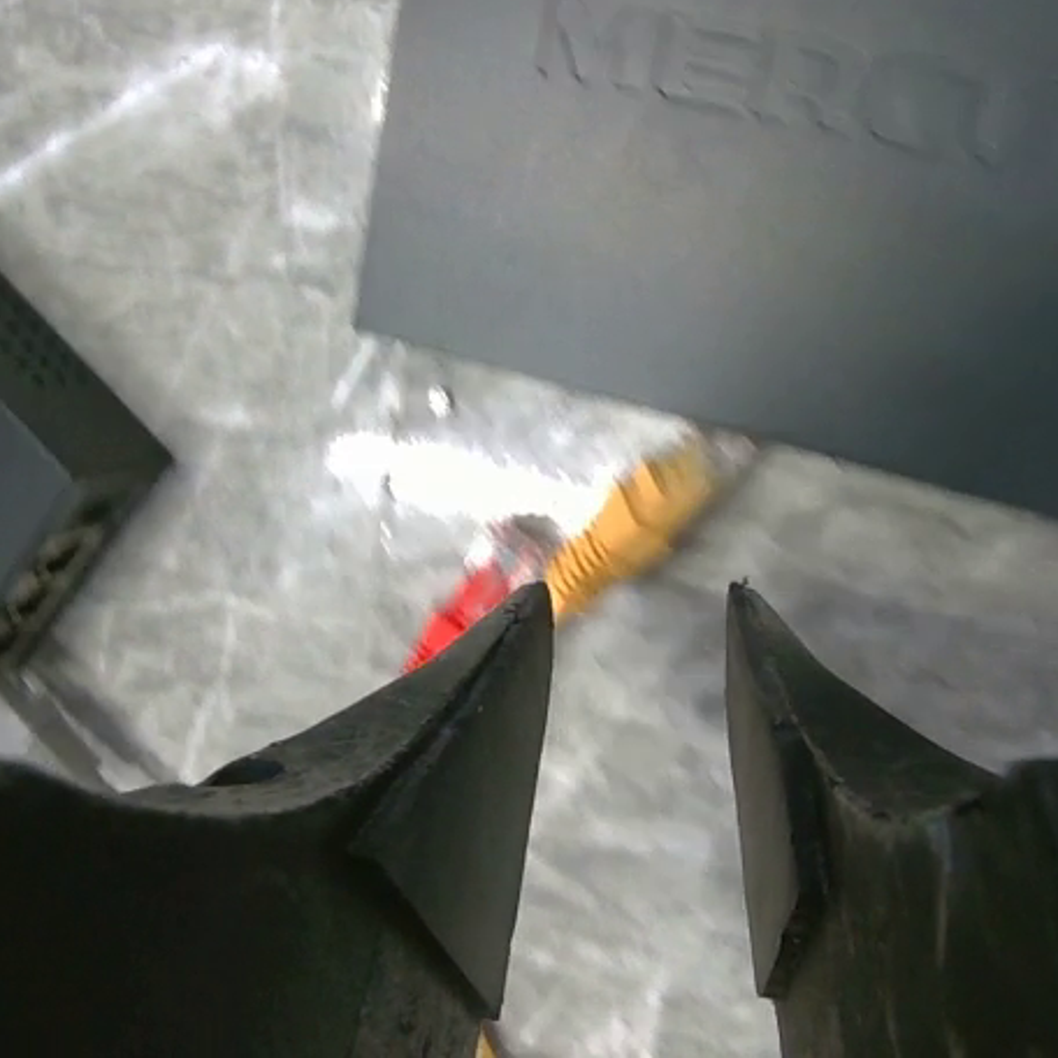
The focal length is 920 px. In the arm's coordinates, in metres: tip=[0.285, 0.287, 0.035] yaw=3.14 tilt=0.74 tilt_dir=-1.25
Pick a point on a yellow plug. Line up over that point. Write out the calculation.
Yellow plug: at (662, 495)
Spot straight below the gripper: (673, 574)
Gap right in the picture ≈ 0.000 m
Gap up in the picture ≈ 0.016 m
Picture right, in the arm's axes = (cos(yaw), sin(yaw)) = (cos(3.14), sin(3.14)) = (-1.000, 0.002)
Picture up, in the arm's axes = (-sin(yaw), cos(yaw)) = (-0.002, -1.000)
Move = gap right × picture right + gap up × picture up = 0.000 × (-1.000, 0.002) + 0.016 × (-0.002, -1.000) = (0.000, -0.016) m
Target = tip + move = (0.285, 0.287) + (0.000, -0.016) = (0.285, 0.271) m
Distance to move = √(0.000² + (-0.016)²) = 0.016 m
Lined up already (within 0.02 m)? 0.016 < 0.02, so yes
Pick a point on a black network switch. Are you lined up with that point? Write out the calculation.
Black network switch: at (29, 460)
Spot straight below the gripper: (673, 574)
Gap right in the picture ≈ -0.120 m
Gap up in the picture ≈ 0.021 m
Picture right, in the arm's axes = (cos(yaw), sin(yaw)) = (cos(3.14), sin(3.14)) = (-1.000, 0.002)
Picture up, in the arm's axes = (-sin(yaw), cos(yaw)) = (-0.002, -1.000)
Move = gap right × picture right + gap up × picture up = -0.120 × (-1.000, 0.002) + 0.021 × (-0.002, -1.000) = (0.120, -0.021) m
Target = tip + move = (0.285, 0.287) + (0.120, -0.021) = (0.405, 0.266) m
Distance to move = √(0.120² + (-0.021)²) = 0.122 m
Lined up (within 0.02 m)? 0.122 ≥ 0.02, so no
